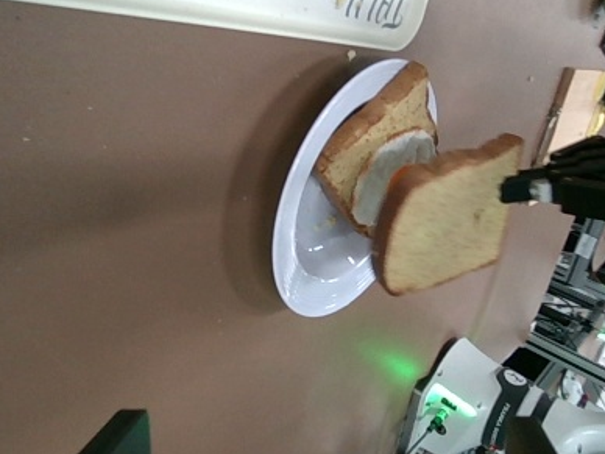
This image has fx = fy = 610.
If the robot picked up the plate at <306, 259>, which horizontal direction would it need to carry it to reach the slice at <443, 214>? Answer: Right
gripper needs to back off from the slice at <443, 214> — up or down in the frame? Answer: Down
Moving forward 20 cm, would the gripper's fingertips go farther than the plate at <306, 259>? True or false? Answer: False
